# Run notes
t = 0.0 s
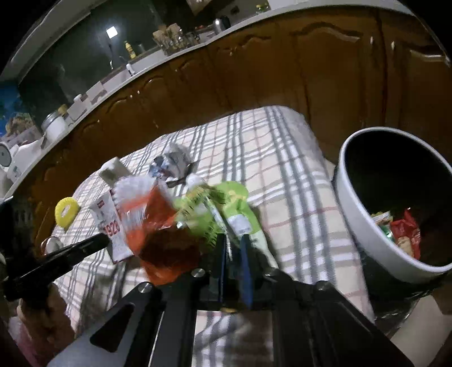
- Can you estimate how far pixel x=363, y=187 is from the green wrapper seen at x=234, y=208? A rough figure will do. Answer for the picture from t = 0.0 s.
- Around 18 cm.
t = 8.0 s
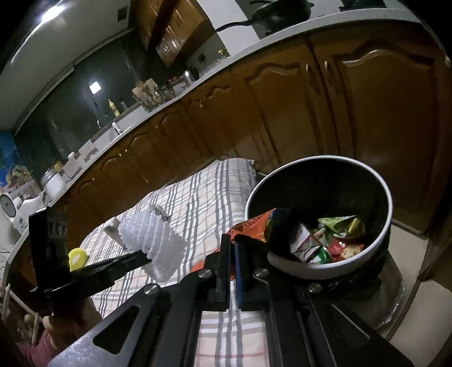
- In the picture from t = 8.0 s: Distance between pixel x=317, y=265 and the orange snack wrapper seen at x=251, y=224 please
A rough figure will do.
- It's about 7 cm.
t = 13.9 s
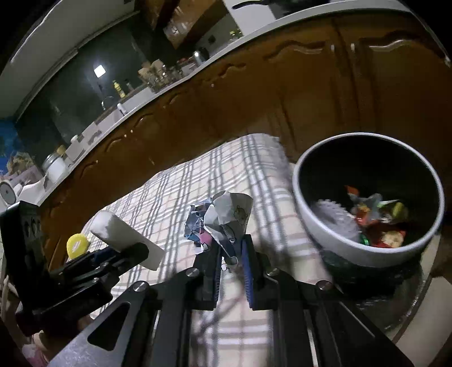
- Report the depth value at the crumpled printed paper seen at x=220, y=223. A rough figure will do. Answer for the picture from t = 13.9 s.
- Roughly 11 cm from the viewpoint.
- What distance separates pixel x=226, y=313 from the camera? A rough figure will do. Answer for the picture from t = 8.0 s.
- About 15 cm from the camera.
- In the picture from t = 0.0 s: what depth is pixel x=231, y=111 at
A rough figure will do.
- I'd estimate 144 cm.
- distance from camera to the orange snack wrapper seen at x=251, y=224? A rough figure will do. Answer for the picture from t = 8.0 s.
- The camera is 12 cm from the orange snack wrapper seen at x=251, y=224.
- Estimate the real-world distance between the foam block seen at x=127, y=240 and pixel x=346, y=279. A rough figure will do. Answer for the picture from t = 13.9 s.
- They're about 19 cm apart.
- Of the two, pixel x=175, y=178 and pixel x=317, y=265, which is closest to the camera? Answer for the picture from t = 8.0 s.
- Pixel x=317, y=265.
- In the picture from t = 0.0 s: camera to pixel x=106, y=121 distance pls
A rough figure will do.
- Roughly 100 cm.
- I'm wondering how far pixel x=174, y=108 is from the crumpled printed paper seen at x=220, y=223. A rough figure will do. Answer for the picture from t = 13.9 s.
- I'd say 141 cm.
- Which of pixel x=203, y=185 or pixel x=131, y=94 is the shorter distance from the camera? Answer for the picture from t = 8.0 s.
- Pixel x=203, y=185.
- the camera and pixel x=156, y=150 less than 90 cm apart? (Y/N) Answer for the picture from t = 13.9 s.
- N
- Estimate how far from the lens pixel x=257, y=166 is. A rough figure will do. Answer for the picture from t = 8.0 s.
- Somewhere near 112 cm.
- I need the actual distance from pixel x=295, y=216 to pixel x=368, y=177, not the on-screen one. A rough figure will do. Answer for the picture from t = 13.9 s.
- 17 cm
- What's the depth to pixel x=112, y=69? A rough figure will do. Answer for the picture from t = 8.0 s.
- Roughly 127 cm.
